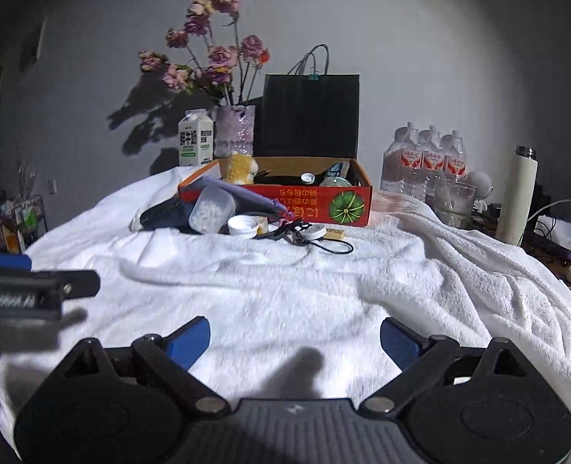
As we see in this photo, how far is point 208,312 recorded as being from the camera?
0.24 m

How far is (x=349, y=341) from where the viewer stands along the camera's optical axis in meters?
0.20

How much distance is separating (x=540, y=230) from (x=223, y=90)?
0.83 metres

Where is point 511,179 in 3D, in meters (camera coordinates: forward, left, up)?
(0.430, -0.438, 0.113)

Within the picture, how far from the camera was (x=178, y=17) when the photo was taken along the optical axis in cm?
76.7

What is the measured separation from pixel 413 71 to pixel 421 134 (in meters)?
0.18

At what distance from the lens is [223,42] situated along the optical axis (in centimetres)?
75.9

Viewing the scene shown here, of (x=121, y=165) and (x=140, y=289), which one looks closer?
(x=140, y=289)

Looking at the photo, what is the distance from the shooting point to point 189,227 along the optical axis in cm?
38.4

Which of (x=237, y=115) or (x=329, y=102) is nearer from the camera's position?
(x=329, y=102)

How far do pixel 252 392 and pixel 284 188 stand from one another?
0.33 metres

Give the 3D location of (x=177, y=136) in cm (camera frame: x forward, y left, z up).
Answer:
(91.5, 37.5, 33.7)

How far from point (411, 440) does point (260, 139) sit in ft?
2.43

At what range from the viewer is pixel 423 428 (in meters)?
0.04

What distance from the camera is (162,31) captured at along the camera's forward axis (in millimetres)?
800

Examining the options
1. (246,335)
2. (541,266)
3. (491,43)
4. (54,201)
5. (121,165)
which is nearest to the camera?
(246,335)

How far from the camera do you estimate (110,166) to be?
1.05 meters

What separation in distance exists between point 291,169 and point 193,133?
28.6 centimetres

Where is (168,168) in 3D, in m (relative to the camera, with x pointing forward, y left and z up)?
(0.965, 0.421, 0.233)

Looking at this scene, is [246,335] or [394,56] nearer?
[246,335]

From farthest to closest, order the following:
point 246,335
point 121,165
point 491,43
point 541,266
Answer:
point 121,165 > point 491,43 > point 541,266 > point 246,335

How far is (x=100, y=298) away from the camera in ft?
0.84

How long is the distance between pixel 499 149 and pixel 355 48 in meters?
0.49
